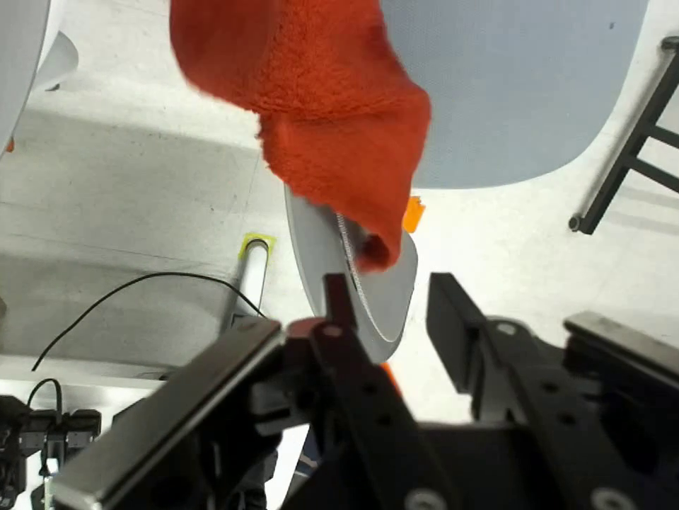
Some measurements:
From where this photo was taken, how far away is the spot at pixel (656, 250)? The depth is 1.67 m.
Find the depth of the spot at pixel (436, 124). That's 0.77 m.
Is it the case that the spot at pixel (120, 325) is closer to the camera than the spot at pixel (469, 100)? No.
